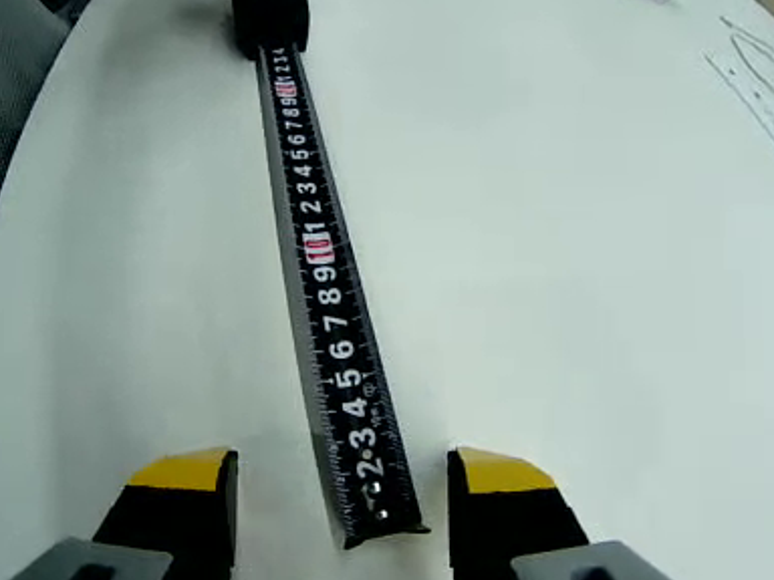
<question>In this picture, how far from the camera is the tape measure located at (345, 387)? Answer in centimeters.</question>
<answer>13.1 centimeters</answer>
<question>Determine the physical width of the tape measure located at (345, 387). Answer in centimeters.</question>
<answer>2.6 centimeters</answer>
